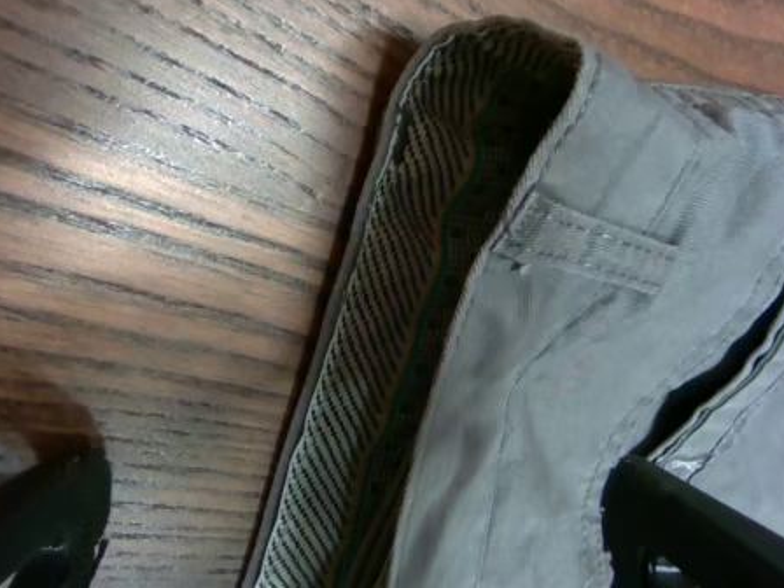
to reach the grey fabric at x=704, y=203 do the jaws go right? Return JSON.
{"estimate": true}

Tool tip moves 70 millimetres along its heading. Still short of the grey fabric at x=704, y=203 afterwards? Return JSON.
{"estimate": false}

